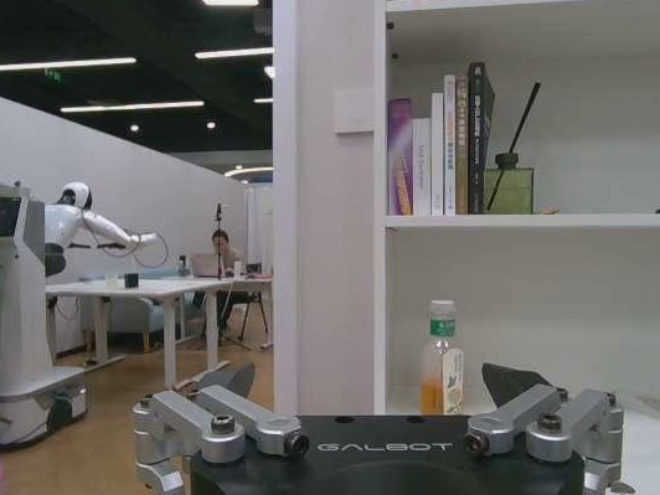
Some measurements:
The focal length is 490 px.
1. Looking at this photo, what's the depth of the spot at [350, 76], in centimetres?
Close to 104.9 centimetres.
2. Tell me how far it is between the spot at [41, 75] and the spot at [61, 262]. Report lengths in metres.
I get 5.538 metres.
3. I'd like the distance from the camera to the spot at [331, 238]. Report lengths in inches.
Its depth is about 41.6 inches.
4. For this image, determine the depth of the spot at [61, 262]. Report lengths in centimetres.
It's roughly 279.2 centimetres from the lens.
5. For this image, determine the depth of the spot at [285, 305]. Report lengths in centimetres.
About 106.1 centimetres.
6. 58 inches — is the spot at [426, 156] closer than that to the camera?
yes
